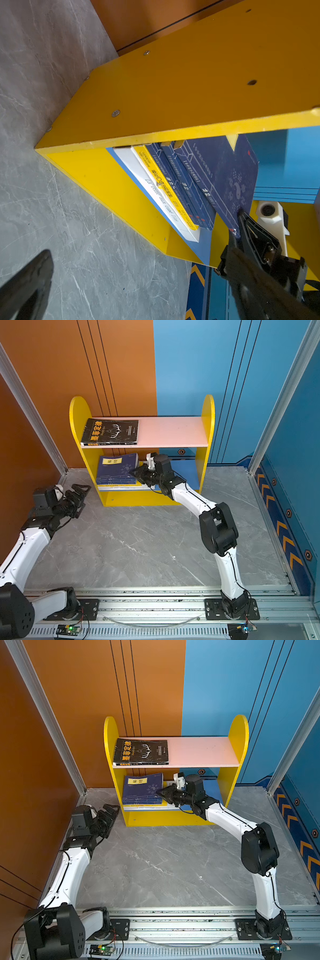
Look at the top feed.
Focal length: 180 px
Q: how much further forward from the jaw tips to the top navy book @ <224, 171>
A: roughly 5.0 in
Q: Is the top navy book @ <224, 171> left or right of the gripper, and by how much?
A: right: 4.1 in
